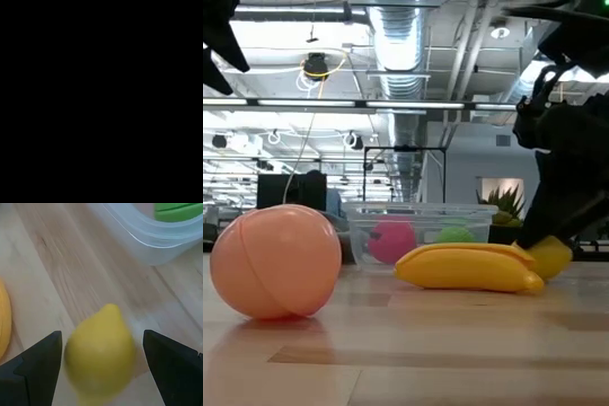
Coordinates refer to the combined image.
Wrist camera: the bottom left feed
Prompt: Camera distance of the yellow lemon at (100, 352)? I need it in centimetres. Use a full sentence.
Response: Measured from the camera, the yellow lemon at (100, 352) is 9.6 cm away.

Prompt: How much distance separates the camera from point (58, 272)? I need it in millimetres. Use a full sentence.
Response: The z-distance from the camera to point (58, 272) is 157 mm.

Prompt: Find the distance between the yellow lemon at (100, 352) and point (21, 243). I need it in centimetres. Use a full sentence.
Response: Point (21, 243) lies at a distance from the yellow lemon at (100, 352) of about 13.5 cm.

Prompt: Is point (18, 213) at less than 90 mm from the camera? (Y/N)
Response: N

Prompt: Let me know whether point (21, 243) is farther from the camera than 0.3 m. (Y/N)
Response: N

